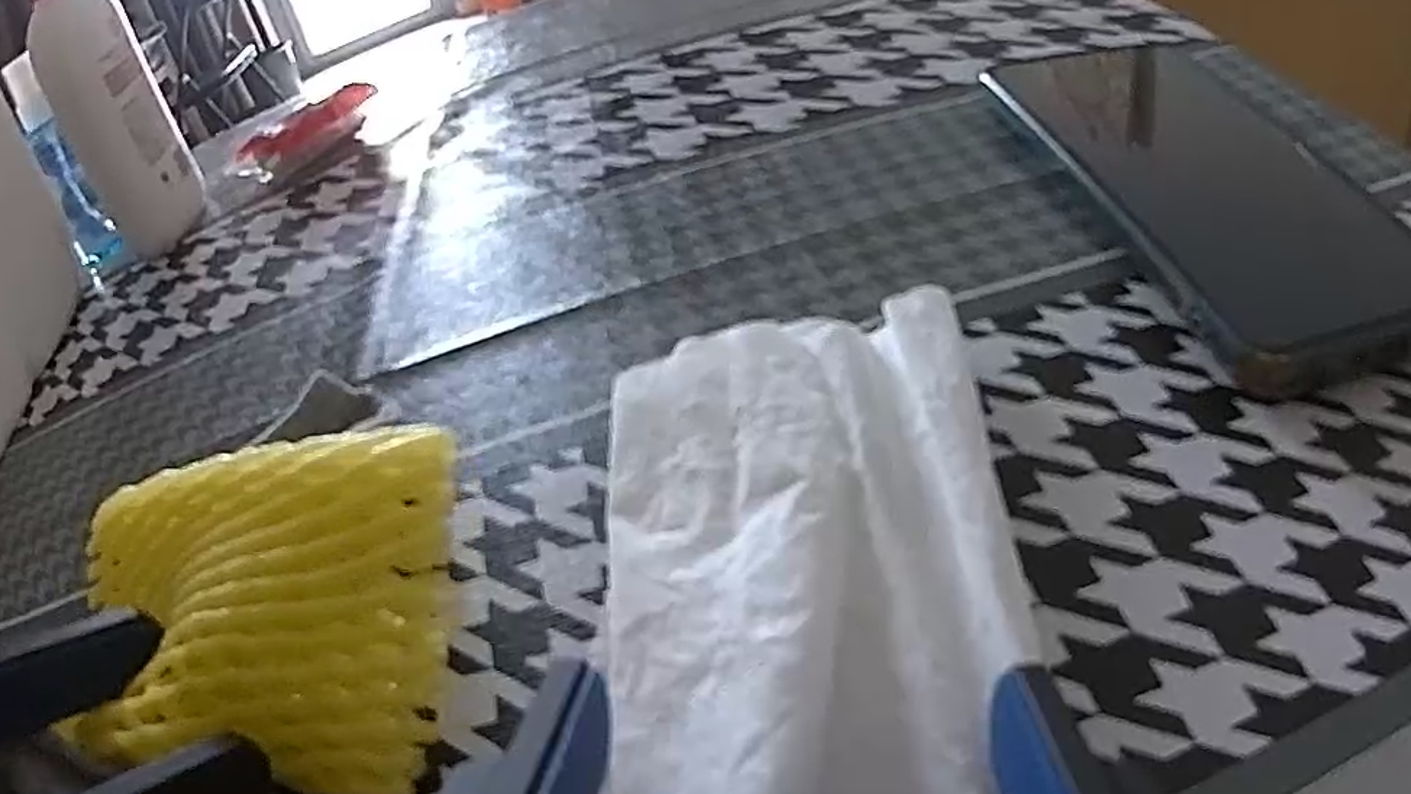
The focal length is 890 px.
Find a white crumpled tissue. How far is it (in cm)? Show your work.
Position in the image: (811, 586)
Edge pixels: (606, 610), (1018, 554)
Apparent size = √((1018 − 606)² + (610 − 554)²) = 416 px
Real size ≈ 7.3 cm
Depth = focal length × real size / apparent size = 890 × 7.3 / 416 = 15.6 cm
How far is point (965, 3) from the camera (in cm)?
36.0
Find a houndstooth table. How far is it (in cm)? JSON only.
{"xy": [1376, 513], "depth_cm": 14.8}
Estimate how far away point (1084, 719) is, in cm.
13.4
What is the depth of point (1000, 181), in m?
0.245
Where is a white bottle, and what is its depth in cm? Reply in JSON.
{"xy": [109, 107], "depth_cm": 29.2}
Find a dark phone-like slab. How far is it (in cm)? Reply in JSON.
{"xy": [1232, 209], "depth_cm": 19.9}
